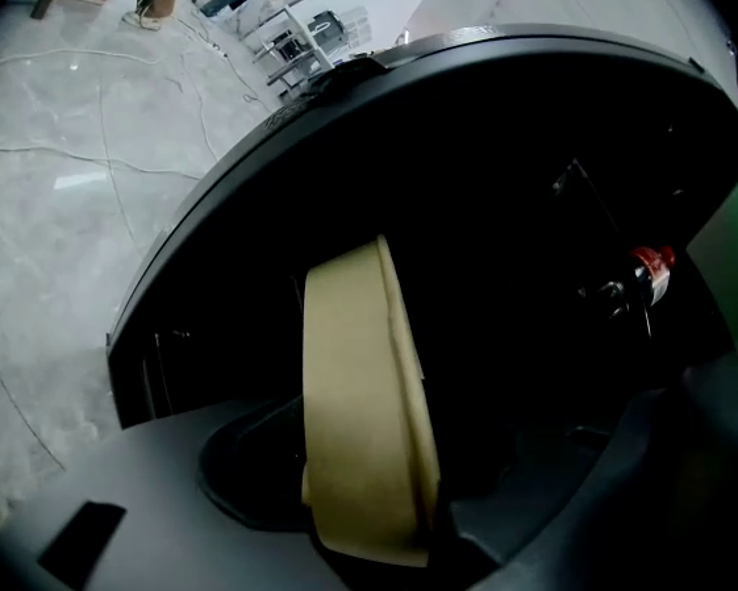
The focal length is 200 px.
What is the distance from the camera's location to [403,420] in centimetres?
6.9

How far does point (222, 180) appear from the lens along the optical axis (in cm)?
6.4

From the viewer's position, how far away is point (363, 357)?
87 mm

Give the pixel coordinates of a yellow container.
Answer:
[359,408]

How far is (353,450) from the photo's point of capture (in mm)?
68

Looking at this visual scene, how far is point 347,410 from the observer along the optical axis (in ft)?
0.251

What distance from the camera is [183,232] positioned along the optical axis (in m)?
0.073

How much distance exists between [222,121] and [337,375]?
1356mm

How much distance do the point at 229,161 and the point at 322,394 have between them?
11.1cm

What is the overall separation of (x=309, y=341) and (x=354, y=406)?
39 millimetres

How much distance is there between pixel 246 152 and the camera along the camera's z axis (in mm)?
60

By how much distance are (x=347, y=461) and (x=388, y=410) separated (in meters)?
0.027

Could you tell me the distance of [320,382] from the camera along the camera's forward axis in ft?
0.284

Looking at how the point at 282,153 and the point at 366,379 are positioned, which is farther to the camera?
the point at 366,379

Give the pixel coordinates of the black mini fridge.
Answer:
(497, 94)

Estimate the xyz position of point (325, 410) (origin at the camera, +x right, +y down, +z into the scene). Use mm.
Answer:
(-18, 50, 78)

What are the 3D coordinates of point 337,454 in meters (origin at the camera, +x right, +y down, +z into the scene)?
(-0.012, 0.065, 0.069)

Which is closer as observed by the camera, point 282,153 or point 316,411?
point 282,153
